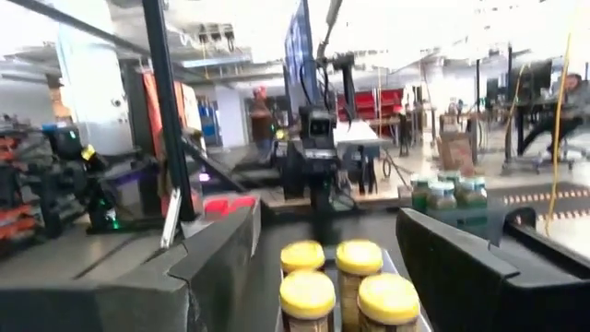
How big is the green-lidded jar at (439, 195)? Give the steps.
True size ~ 4.3 cm
Edge pixels: (430, 195), (454, 195)
Size in pixels = 454 - 430 = 24 px
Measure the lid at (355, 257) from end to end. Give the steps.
True size ~ 4.9 cm
Edge pixels: (336, 257), (382, 257)
Size in pixels = 382 - 336 = 46 px
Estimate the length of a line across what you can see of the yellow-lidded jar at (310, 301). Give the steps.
True size ~ 4.8 cm
Edge pixels: (280, 301), (335, 301)
Size in pixels = 335 - 280 = 55 px
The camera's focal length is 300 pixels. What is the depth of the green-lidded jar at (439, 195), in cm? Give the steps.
Depth = focal length * true size / size in pixels = 300 * 4.3 / 24 = 53.8 cm
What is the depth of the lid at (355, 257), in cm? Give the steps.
Depth = focal length * true size / size in pixels = 300 * 4.9 / 46 = 32.0 cm
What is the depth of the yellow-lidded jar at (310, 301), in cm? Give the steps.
Depth = focal length * true size / size in pixels = 300 * 4.8 / 55 = 26.2 cm
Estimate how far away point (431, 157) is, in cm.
378.5
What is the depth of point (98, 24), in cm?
351.6
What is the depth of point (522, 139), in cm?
400.6
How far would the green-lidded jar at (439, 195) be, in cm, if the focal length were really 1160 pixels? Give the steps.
Depth = focal length * true size / size in pixels = 1160 * 4.3 / 24 = 207.8 cm
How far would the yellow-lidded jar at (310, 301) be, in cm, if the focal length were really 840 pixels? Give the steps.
Depth = focal length * true size / size in pixels = 840 * 4.8 / 55 = 73.3 cm
